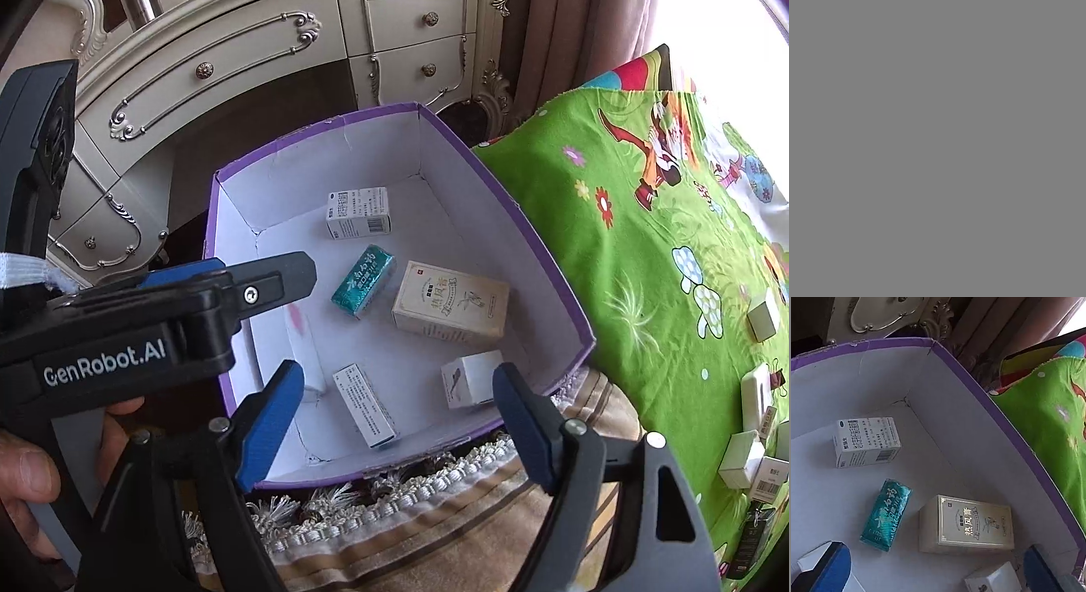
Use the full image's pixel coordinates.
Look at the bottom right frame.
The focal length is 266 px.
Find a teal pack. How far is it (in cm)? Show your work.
Position in the image: (885, 515)
Edge pixels: (872, 509), (900, 520)
Size in pixels = sqrt((900 - 872)^2 + (520 - 509)^2) = 30 px
Physical size ≈ 3.1 cm
Distance = focal length * physical size / size in pixels = 266 * 3.1 / 30 = 27.5 cm
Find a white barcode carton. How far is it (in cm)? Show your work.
Position in the image: (866, 441)
Edge pixels: (865, 417), (869, 464)
Size in pixels = sqrt((869 - 865)^2 + (464 - 417)^2) = 47 px
Physical size ≈ 5.3 cm
Distance = focal length * physical size / size in pixels = 266 * 5.3 / 47 = 30.0 cm
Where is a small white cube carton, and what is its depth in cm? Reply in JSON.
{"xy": [993, 584], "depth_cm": 25.4}
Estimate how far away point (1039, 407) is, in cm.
27.6
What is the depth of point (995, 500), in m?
0.320
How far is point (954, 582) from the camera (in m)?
0.275
